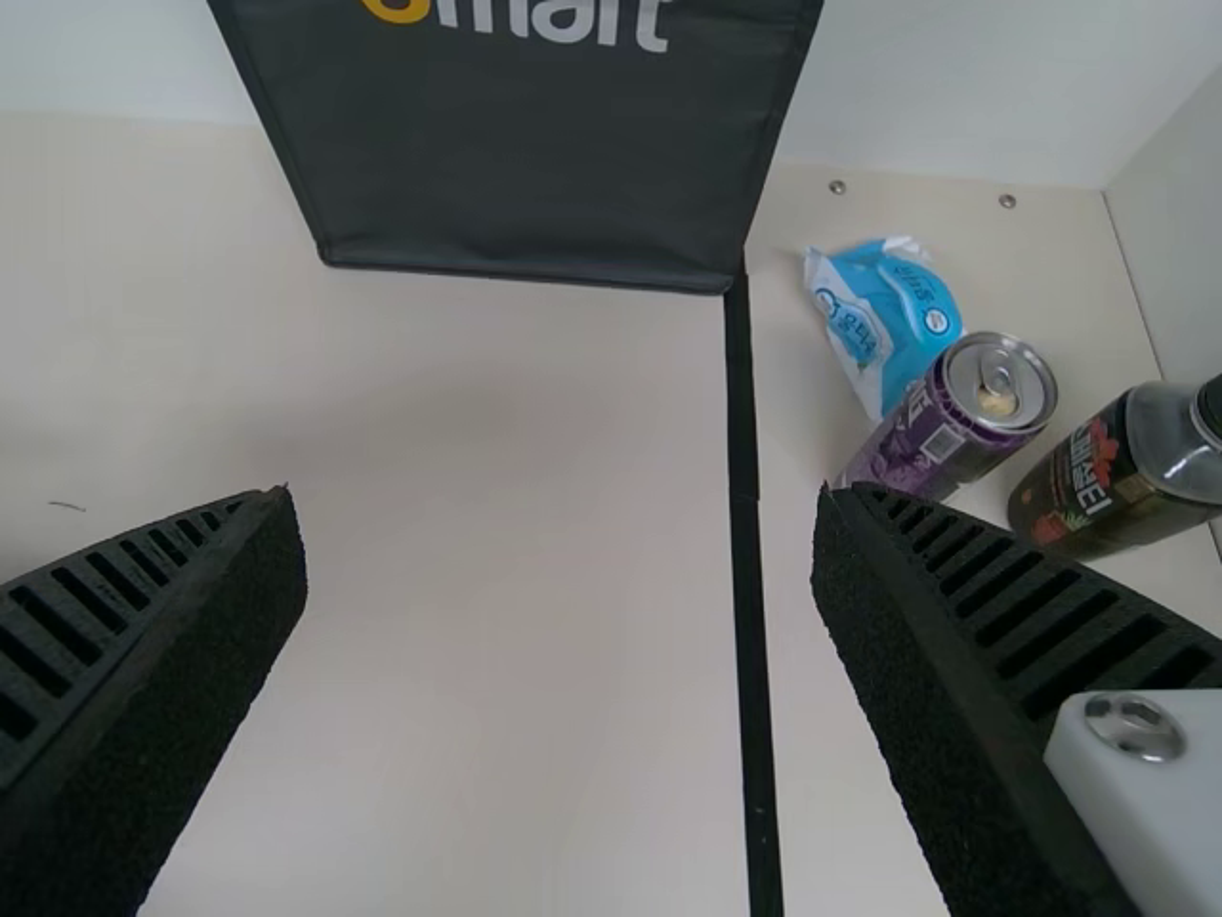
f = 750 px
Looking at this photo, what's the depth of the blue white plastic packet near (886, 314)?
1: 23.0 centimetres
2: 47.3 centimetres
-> 2
